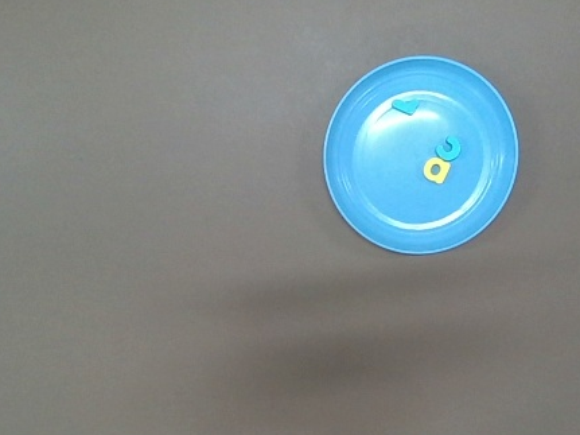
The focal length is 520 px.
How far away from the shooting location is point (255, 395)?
596 millimetres

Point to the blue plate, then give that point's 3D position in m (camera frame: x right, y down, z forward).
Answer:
(381,191), at (0.097, -0.027, 0.548)

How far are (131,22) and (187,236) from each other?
22.5 cm

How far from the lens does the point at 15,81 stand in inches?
23.19

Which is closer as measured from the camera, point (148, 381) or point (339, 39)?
point (339, 39)

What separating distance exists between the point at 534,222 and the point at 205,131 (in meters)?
0.365

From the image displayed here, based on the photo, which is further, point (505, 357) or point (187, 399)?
point (187, 399)

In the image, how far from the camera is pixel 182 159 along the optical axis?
0.577 m

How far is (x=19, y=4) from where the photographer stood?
0.579 m

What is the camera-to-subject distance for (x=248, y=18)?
0.553 meters

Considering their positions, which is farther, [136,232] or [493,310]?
[136,232]

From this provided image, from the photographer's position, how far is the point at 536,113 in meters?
0.528

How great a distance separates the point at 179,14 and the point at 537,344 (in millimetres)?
520

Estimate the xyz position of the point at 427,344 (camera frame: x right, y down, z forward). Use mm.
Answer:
(155, 142, 567)

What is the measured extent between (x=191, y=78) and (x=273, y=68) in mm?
86

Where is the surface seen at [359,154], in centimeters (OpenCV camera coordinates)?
(7.3, -6.5, 54.6)

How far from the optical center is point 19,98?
59.1 centimetres

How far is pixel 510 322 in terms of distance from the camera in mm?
553
